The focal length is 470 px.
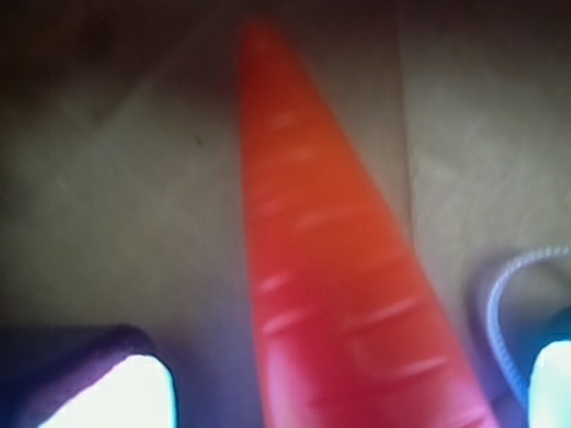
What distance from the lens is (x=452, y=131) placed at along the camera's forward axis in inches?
3.25

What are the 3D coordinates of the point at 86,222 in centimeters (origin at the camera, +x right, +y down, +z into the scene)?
(-3.9, 0.2, 9.3)

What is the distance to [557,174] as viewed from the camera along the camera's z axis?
0.08m

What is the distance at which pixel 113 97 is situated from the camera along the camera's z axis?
93 mm

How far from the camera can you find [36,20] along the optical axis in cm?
9.5

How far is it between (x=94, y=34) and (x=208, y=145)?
3.3cm

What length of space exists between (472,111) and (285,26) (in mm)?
38

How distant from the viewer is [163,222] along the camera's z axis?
0.09 meters

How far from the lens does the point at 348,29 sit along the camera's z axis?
0.09 meters

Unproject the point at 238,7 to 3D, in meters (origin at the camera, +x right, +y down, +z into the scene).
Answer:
(-0.009, -0.040, 0.089)

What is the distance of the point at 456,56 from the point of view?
0.272 ft

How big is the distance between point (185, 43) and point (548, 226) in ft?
0.25

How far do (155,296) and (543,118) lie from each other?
0.259 ft

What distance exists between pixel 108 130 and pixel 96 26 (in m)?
0.02

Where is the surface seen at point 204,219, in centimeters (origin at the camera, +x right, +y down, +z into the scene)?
(-1.5, 0.1, 9.0)

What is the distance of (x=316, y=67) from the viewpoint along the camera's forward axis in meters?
0.09

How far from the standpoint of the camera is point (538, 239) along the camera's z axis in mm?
80

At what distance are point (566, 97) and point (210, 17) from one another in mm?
69
